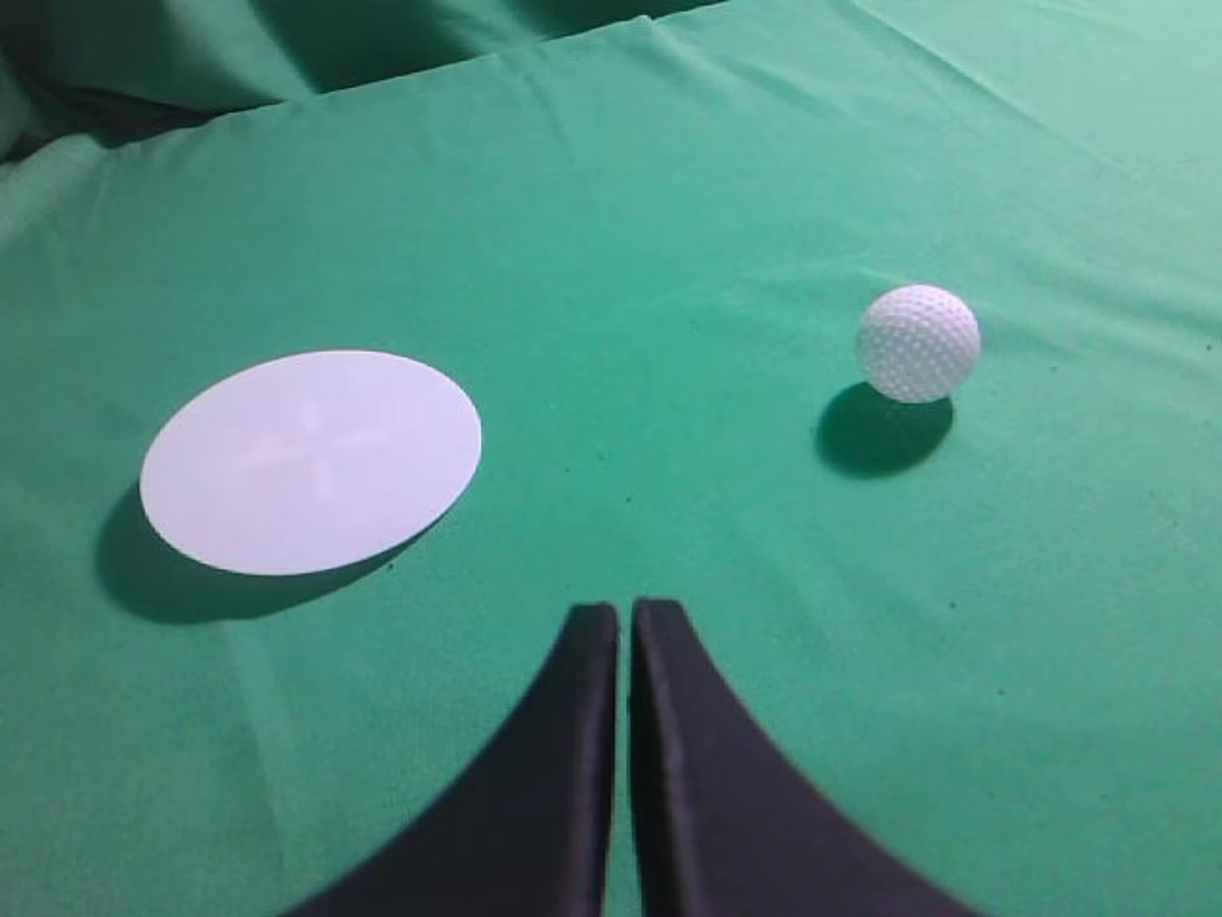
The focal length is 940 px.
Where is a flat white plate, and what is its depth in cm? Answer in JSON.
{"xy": [308, 461], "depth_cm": 34.6}
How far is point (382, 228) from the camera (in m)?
0.49
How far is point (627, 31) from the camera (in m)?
0.68
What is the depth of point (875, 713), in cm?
24.4
